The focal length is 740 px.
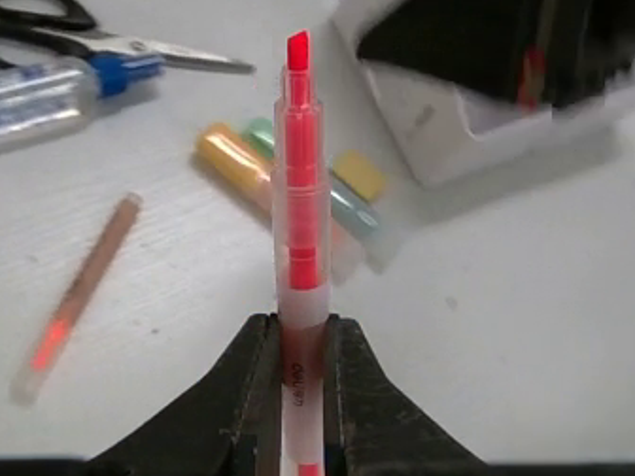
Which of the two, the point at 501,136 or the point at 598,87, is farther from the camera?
the point at 501,136

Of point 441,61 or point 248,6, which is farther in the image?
point 248,6

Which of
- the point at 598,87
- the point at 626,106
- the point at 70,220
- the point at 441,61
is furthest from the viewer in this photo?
the point at 626,106

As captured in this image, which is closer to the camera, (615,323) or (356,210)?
(356,210)

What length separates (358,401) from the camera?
0.318ft

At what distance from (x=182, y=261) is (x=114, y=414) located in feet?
0.292

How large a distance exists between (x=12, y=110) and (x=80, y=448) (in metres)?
0.179

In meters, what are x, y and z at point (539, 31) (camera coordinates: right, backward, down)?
(0.071, -0.236, -0.066)

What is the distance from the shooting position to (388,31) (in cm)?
29.4

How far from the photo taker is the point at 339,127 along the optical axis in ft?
1.547

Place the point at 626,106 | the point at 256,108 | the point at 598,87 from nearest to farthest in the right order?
the point at 598,87 < the point at 256,108 < the point at 626,106

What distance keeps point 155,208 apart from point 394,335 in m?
0.154

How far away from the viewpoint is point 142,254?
40.3 cm

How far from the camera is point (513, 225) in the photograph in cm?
48.4

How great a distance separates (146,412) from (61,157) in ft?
0.483

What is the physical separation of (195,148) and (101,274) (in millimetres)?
94

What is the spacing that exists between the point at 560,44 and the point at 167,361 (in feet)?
0.828

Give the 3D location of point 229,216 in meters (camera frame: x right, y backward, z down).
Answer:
(-0.050, -0.426, -0.012)

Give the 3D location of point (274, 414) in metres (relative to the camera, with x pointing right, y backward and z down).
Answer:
(-0.006, -0.101, 0.024)

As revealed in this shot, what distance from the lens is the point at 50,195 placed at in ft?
1.312

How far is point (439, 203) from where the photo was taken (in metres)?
0.473

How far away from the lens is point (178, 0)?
47.0 centimetres

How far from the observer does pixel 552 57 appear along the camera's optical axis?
9.16 inches
